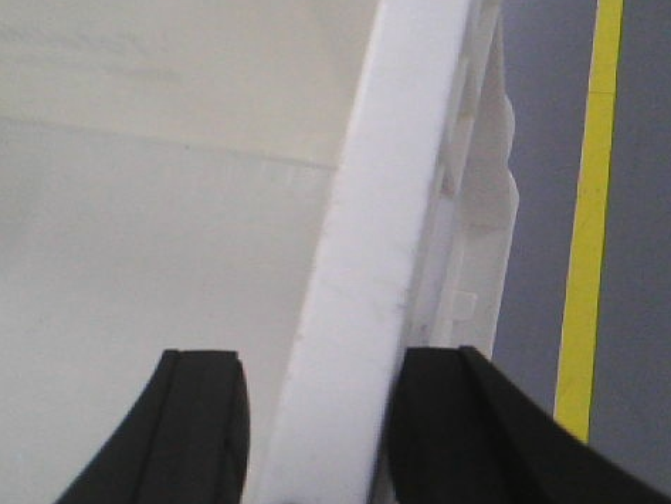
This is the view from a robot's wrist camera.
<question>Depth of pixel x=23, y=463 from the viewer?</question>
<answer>35.1 cm</answer>
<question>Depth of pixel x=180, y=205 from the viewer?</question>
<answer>37.0 cm</answer>
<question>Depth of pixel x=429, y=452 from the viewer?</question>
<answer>8.8 cm</answer>
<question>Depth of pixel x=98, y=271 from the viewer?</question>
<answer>37.0 cm</answer>
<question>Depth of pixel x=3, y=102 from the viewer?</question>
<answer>39.7 cm</answer>
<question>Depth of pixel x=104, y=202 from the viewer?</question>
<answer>37.9 cm</answer>
